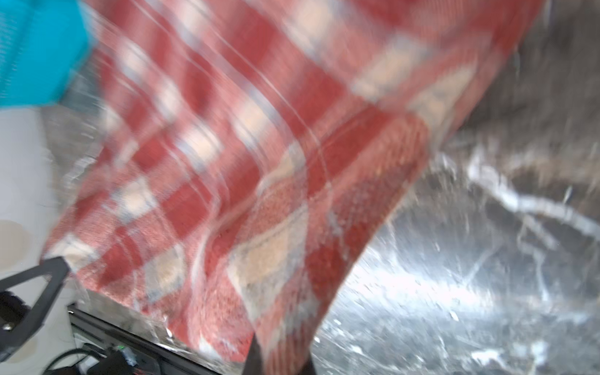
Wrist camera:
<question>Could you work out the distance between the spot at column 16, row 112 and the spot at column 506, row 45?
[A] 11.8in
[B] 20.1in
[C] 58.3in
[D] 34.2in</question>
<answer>D</answer>
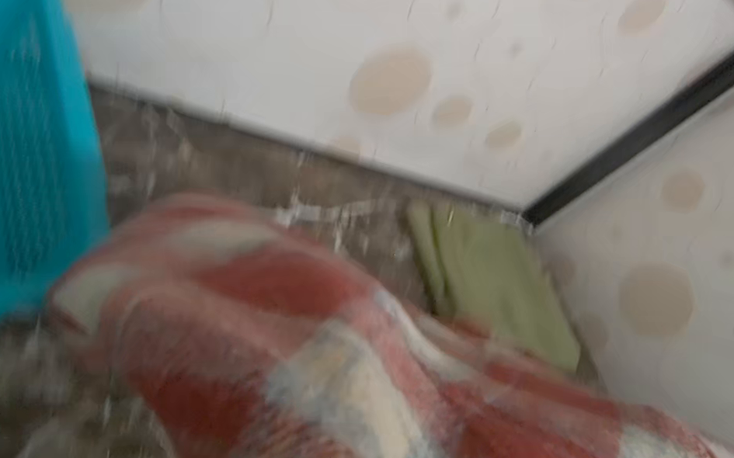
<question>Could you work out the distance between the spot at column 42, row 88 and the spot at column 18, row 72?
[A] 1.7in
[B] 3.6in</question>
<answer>A</answer>
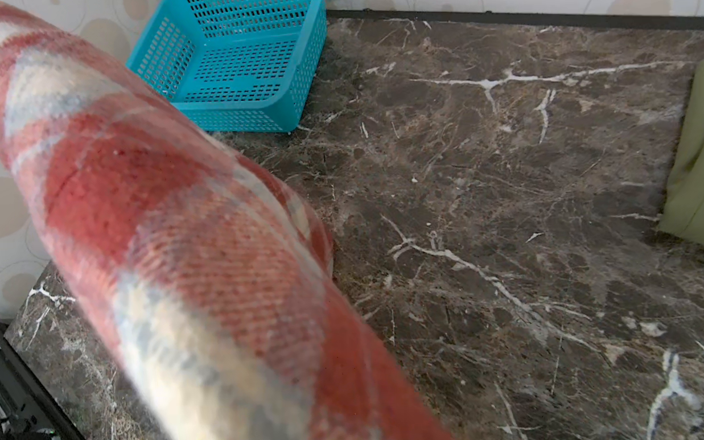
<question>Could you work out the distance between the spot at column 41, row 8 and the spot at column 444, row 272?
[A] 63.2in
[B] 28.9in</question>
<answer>B</answer>
